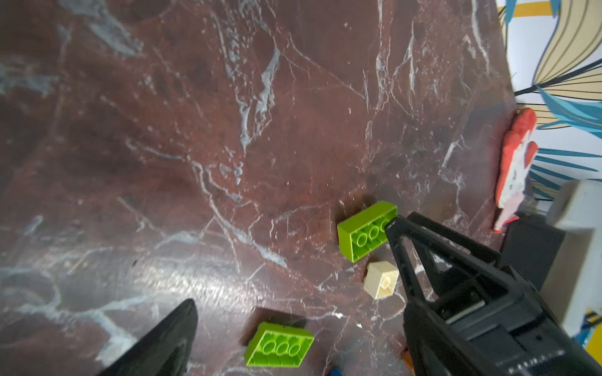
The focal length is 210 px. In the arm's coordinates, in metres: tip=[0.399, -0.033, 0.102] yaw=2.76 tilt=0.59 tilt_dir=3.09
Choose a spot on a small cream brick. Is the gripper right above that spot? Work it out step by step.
Small cream brick: pixel (379, 281)
Going straight down, the gripper lands at: (243, 230)
Gap right in the picture ≈ 0.139 m
Gap up in the picture ≈ -0.085 m
Picture right, in the arm's axes = (cos(yaw), sin(yaw)) = (cos(2.76), sin(2.76)) = (-0.928, 0.372)
Picture up, in the arm's axes = (-sin(yaw), cos(yaw)) = (-0.372, -0.928)
Move = gap right × picture right + gap up × picture up = 0.139 × (-0.928, 0.372) + (-0.085) × (-0.372, -0.928) = (-0.097, 0.131) m
New position = tip + move = (0.399, -0.033) + (-0.097, 0.131) = (0.302, 0.098) m
Distance to move = √((-0.097)² + 0.131²) = 0.163 m
Lined up (within 0.02 m)? 0.163 ≥ 0.02, so no
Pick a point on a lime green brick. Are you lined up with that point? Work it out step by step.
Lime green brick: pixel (360, 230)
Going straight down, the gripper lands at: (243, 230)
Gap right in the picture ≈ 0.107 m
Gap up in the picture ≈ -0.020 m
Picture right, in the arm's axes = (cos(yaw), sin(yaw)) = (cos(2.76), sin(2.76)) = (-0.928, 0.372)
Picture up, in the arm's axes = (-sin(yaw), cos(yaw)) = (-0.372, -0.928)
Move = gap right × picture right + gap up × picture up = 0.107 × (-0.928, 0.372) + (-0.020) × (-0.372, -0.928) = (-0.092, 0.058) m
New position = tip + move = (0.399, -0.033) + (-0.092, 0.058) = (0.307, 0.025) m
Distance to move = √((-0.092)² + 0.058²) = 0.109 m
Lined up (within 0.02 m)? 0.109 ≥ 0.02, so no
